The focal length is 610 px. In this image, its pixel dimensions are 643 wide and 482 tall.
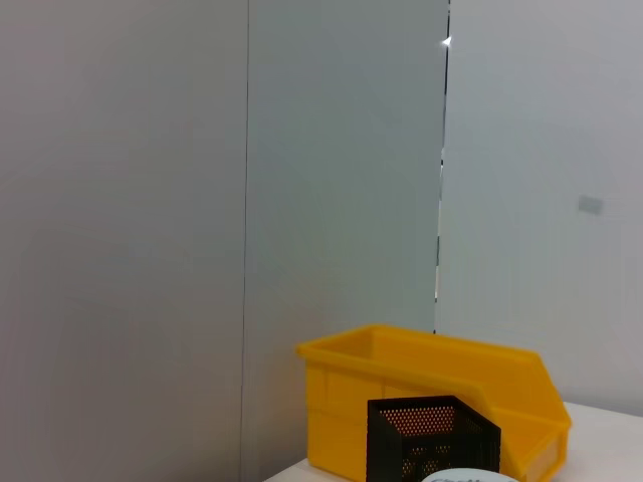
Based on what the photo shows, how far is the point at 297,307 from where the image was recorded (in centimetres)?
64.7

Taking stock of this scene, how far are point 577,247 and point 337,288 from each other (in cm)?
34.1

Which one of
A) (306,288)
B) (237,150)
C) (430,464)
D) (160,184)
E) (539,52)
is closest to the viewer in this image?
(430,464)

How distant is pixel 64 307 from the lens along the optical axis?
1.441ft

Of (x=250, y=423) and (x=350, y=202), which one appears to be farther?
(x=350, y=202)

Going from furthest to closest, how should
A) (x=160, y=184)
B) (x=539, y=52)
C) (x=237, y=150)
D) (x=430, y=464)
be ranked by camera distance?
(x=539, y=52)
(x=237, y=150)
(x=160, y=184)
(x=430, y=464)

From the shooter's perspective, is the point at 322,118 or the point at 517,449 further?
the point at 322,118

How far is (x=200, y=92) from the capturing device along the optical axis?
0.523 metres

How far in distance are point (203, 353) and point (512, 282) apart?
48.6cm

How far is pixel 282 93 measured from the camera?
60.5cm

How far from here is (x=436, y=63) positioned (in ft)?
2.799

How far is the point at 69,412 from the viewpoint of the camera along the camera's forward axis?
1.470 ft

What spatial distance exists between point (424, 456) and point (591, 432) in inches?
15.71

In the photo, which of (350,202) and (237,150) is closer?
(237,150)

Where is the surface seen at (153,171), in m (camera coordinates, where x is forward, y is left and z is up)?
(0.490, 0.129, 0.058)

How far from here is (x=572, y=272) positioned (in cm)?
81.7

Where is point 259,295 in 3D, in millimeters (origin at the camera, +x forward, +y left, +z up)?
(599, 54, -52)

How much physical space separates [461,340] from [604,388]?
1.033 feet

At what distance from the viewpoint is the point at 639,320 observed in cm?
78.3

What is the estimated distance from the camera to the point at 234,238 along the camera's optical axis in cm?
56.8

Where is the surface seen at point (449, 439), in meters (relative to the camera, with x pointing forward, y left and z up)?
(0.398, -0.087, -0.127)

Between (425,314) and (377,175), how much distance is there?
0.796ft

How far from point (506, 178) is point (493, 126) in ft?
0.245
